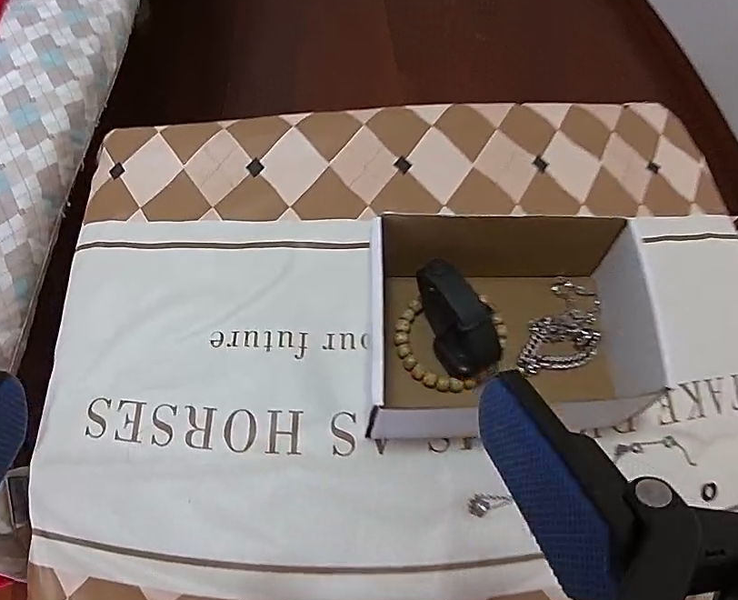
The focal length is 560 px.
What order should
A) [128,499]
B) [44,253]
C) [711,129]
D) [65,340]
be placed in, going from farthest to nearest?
[711,129]
[44,253]
[65,340]
[128,499]

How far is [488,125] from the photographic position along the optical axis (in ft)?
1.53

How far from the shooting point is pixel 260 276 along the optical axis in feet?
1.27

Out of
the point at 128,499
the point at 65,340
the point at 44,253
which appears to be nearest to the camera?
the point at 128,499

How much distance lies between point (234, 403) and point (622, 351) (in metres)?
0.26

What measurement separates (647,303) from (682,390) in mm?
95

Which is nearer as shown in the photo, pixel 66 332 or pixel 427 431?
pixel 427 431

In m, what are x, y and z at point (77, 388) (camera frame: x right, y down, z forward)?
(-0.192, 0.066, 0.338)

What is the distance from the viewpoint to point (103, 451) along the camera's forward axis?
0.32m

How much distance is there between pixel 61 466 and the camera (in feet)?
1.02

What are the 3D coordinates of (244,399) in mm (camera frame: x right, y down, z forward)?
(-77, 65, 347)

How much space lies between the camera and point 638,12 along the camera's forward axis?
1264mm

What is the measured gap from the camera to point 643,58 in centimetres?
122.2

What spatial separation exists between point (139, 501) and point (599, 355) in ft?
1.04

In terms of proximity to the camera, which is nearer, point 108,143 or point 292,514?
point 292,514

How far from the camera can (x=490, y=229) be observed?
1.140 feet

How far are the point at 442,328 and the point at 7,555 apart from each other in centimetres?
40.8

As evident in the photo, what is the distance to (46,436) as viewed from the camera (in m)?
0.32

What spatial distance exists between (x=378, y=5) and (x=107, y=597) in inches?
52.61

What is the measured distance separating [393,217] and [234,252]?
5.06 inches

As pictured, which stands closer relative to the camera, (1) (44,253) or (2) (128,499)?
(2) (128,499)

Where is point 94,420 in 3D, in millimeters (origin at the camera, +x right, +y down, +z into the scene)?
(-175, 85, 329)

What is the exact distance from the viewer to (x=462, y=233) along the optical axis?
1.143 feet
